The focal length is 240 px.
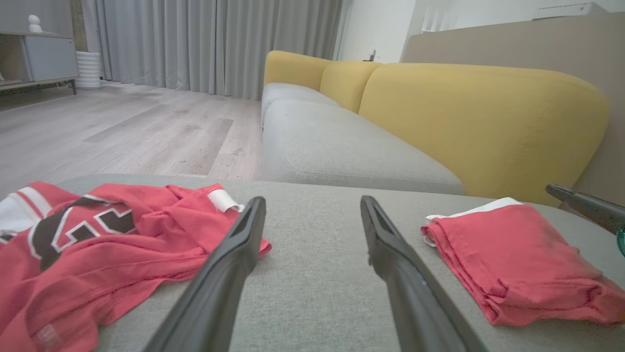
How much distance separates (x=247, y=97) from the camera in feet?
11.239

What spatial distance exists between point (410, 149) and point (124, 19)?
12.336ft

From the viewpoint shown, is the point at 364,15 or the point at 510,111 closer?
the point at 510,111

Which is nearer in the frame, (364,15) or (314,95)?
(314,95)

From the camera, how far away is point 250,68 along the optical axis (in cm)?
327.2

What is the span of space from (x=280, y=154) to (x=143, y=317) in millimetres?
531

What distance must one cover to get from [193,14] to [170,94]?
1.063 metres

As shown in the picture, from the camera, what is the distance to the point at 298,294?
0.199 meters

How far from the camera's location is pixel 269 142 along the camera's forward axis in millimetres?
882

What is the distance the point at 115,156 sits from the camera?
1182mm

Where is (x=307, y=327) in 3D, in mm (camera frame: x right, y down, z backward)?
(-4, 105, -176)

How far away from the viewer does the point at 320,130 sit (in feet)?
2.679

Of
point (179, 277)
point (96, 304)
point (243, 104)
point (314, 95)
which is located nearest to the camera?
point (96, 304)

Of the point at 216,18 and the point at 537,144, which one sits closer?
the point at 537,144

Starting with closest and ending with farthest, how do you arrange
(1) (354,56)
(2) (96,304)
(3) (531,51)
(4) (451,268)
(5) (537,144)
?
(2) (96,304) → (4) (451,268) → (5) (537,144) → (3) (531,51) → (1) (354,56)

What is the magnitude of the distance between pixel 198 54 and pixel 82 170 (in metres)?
2.695

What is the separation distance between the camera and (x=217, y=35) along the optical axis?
302.1 cm

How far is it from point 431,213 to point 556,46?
94.2 centimetres

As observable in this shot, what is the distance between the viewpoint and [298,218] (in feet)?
0.984

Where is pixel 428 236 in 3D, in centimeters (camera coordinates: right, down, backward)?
(14.0, 6.1, -28.6)

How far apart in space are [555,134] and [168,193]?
85.3 cm

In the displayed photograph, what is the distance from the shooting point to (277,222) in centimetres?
28.5

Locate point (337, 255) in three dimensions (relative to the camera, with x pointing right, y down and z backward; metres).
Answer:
(0.025, 0.072, -0.246)
